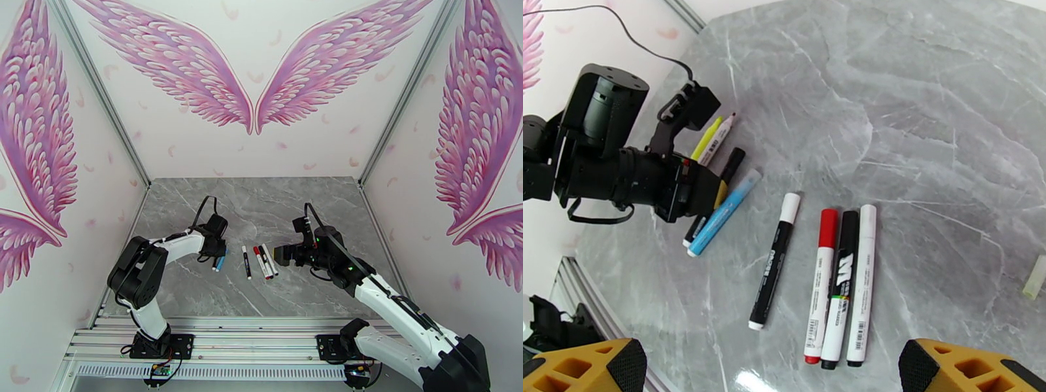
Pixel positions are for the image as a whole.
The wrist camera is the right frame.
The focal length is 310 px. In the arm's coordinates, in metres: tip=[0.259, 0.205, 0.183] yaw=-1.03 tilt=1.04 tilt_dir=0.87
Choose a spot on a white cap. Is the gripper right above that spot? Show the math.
White cap: at (790, 207)
Going straight down, the gripper lands at: (877, 350)
Error right in the image ≈ -0.071 m
Error up in the image ≈ 0.151 m
Image right, in the arm's axes = (cos(yaw), sin(yaw)) = (cos(-1.03), sin(-1.03)) = (0.515, -0.857)
Image up, in the arm's axes = (-sin(yaw), cos(yaw)) = (0.857, 0.515)
Move = error right * image right + error up * image up = -0.071 * (0.515, -0.857) + 0.151 * (0.857, 0.515) = (0.093, 0.139) m
New position = tip + move = (0.259, 0.205) + (0.093, 0.139) = (0.352, 0.344) m
Distance to move = sqrt(0.093^2 + 0.139^2) = 0.167 m
Lined up (within 0.02 m)? 0.167 >= 0.02, so no
